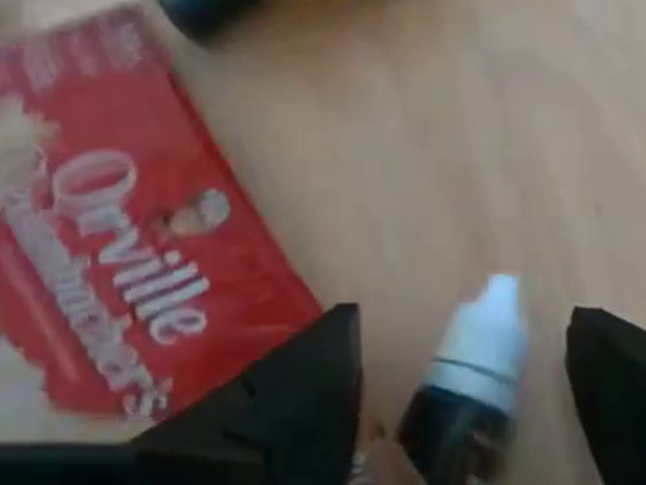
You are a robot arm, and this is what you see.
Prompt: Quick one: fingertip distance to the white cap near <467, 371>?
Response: 0.9 cm

